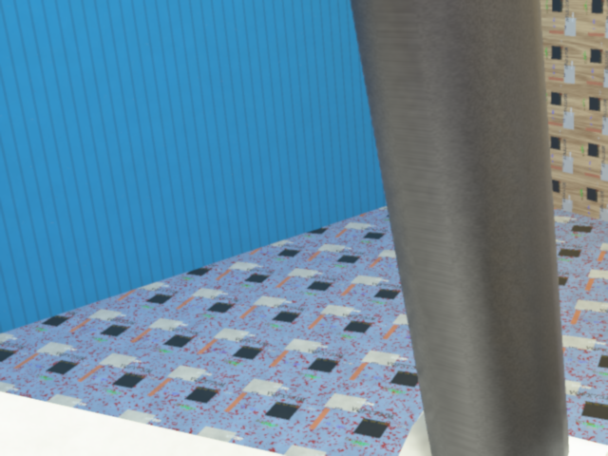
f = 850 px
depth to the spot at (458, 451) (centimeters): 36.6
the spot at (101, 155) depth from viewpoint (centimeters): 305.1
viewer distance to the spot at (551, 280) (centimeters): 32.8
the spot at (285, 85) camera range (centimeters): 344.2
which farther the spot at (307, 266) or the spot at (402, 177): spot at (307, 266)
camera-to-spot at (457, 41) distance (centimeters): 26.6
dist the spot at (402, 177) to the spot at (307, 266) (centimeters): 302.0
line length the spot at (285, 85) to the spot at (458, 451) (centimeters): 315.0
